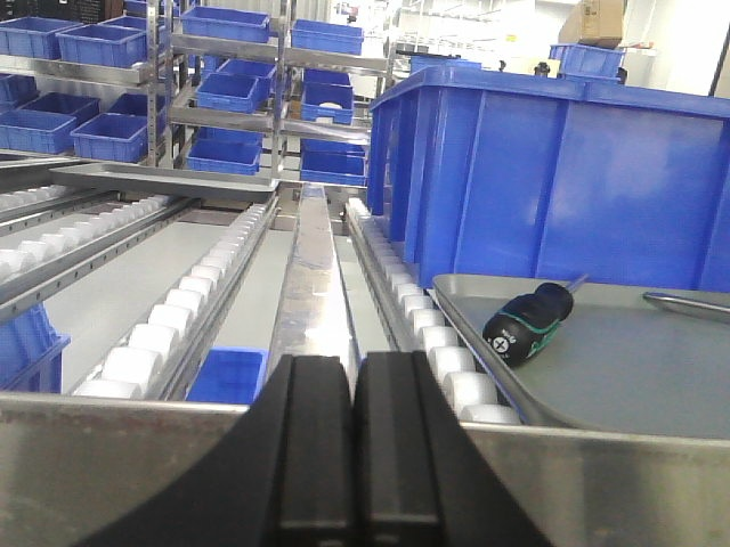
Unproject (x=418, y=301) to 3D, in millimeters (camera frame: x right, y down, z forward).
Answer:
(50, 40, 425)

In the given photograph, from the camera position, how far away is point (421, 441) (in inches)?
3.43

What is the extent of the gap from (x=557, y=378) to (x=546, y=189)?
0.18 metres

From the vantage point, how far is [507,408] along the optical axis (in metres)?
0.27

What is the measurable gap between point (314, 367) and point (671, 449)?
138 millimetres

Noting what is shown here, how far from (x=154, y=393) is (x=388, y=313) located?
9.15 inches

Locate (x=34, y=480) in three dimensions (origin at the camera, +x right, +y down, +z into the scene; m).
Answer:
(-0.084, 0.061, 0.149)

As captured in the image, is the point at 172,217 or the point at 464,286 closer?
the point at 464,286

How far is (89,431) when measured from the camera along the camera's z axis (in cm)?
15.2

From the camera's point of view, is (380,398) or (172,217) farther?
(172,217)

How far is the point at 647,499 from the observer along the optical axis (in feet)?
0.57

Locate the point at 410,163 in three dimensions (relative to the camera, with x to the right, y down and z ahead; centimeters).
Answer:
(5.4, -8.0, 52.2)

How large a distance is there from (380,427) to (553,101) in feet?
1.26

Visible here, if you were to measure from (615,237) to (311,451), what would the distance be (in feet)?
1.38

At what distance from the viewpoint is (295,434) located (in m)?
0.09

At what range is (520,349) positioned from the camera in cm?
29.2

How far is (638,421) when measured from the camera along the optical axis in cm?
26.1

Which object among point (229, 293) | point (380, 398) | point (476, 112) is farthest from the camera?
point (229, 293)

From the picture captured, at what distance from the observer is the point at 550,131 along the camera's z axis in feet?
1.38

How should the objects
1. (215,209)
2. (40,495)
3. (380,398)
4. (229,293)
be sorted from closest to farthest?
(380,398) → (40,495) → (229,293) → (215,209)

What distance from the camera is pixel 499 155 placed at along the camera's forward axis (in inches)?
16.69

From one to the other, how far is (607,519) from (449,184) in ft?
0.95

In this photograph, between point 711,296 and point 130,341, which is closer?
point 130,341
